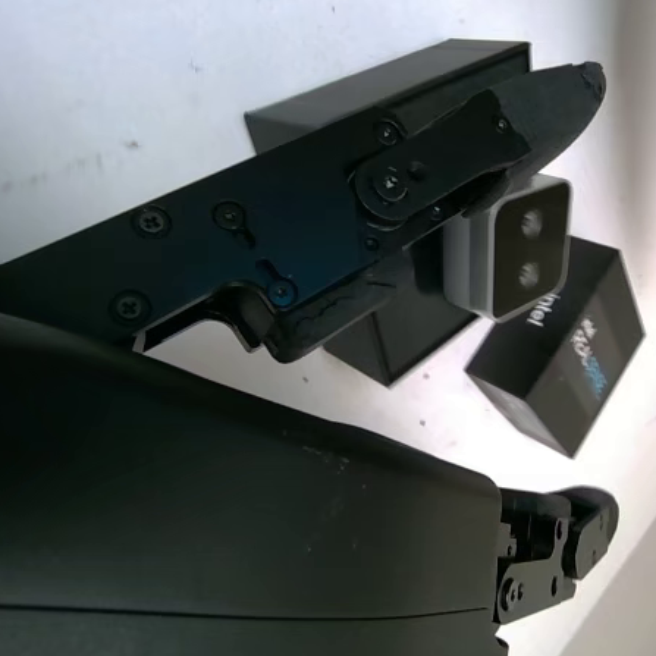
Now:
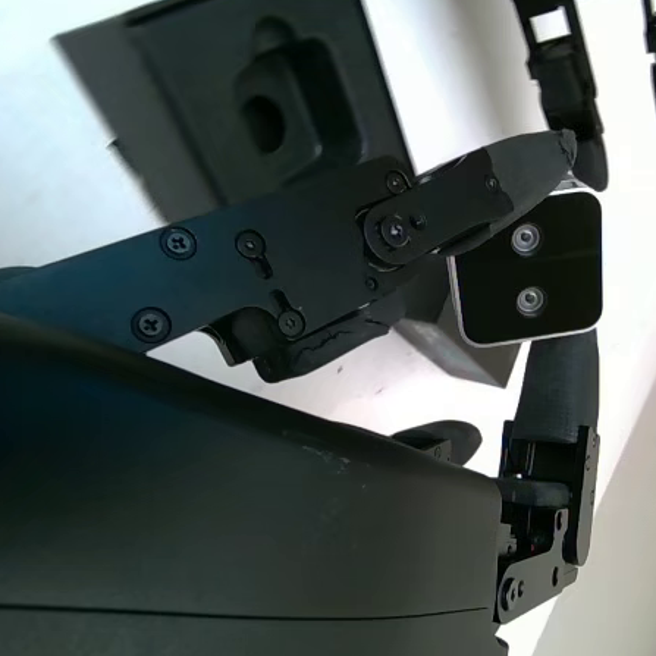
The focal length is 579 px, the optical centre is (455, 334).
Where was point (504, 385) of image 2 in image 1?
[572, 454]
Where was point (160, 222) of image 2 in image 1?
hidden
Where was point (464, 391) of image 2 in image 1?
[528, 446]
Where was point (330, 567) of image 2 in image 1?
on the gripper
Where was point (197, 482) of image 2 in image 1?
on the gripper
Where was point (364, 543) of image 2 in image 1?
on the gripper
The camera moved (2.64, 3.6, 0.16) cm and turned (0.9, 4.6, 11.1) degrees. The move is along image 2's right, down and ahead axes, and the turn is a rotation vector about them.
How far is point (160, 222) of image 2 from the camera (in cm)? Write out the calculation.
Match in image 1: hidden, so can't triangulate
Depth ≈ 19.4 cm
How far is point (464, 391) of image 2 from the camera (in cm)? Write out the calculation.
Match in image 1: (528, 446)
Lens distortion: small
Without the rotation = (528, 446) rotated by (-0.9, -4.6, -11.1) degrees = (502, 443)
Parallax in y = 443 - 391 = 52 px
Pixels from centre = 443 - 334 = 109 px
Depth = (focal length · move down - pixels from centre · move ahead) / parallax = (579 · 3.6 - 109 · 0.16) / 52 = (2084.4 - 17.44) / 52 = 2066.96 / 52 = 39.7 cm
